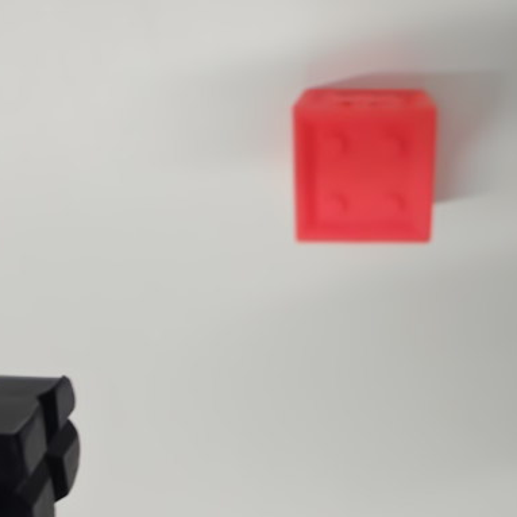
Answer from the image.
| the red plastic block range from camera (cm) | 25.8 |
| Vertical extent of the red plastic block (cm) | 5.2 |
